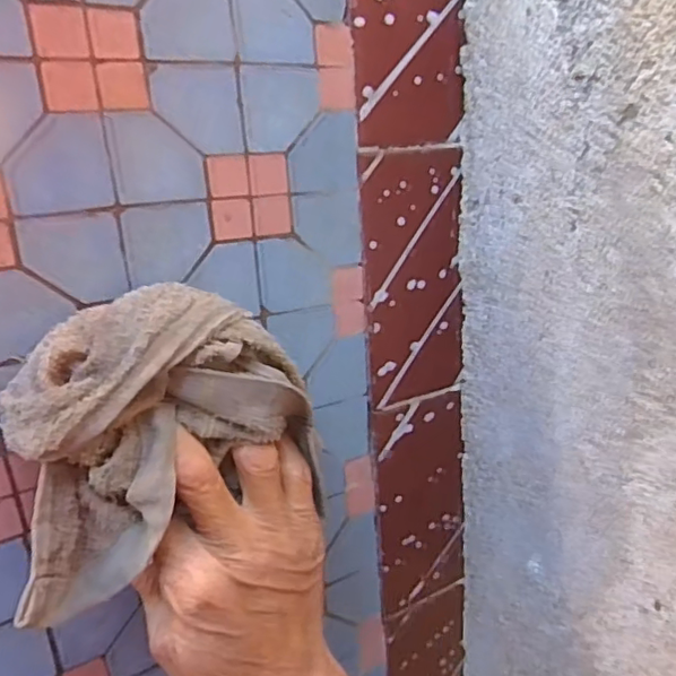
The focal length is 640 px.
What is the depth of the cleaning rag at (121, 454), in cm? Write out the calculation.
Opposite edges: (248, 312), (18, 627)
Physical size ≈ 16.7 cm
Size in the image = √((248 - 18)² + (627 - 312)²) = 390 px
Distance = focal length · physical size / size in the image = 640 · 16.7 / 390 = 27.4 cm
